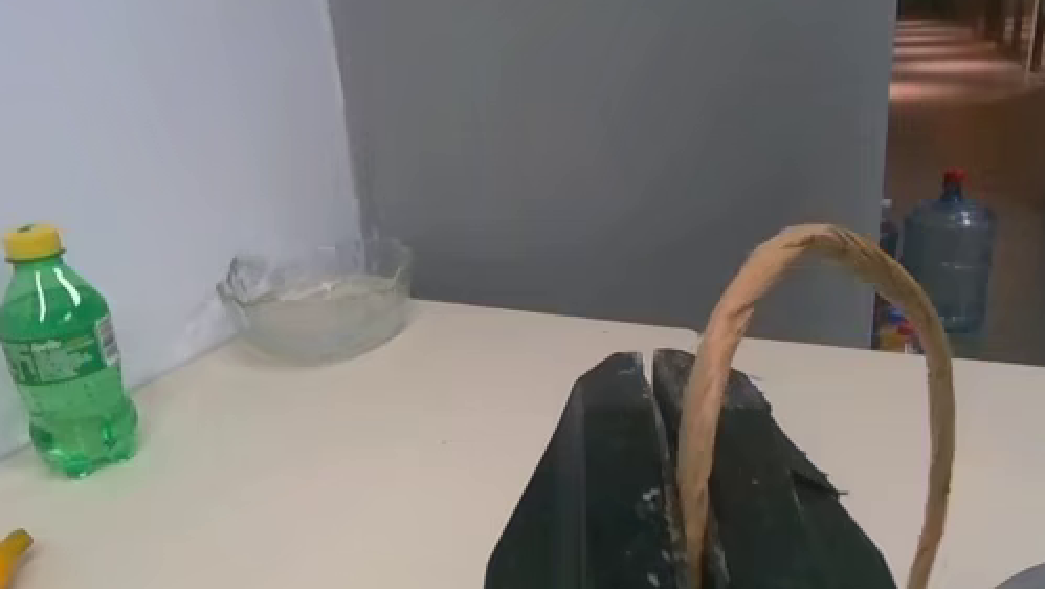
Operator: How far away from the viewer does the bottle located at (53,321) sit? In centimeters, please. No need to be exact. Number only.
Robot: 49
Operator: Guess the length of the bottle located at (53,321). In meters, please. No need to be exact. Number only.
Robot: 0.16
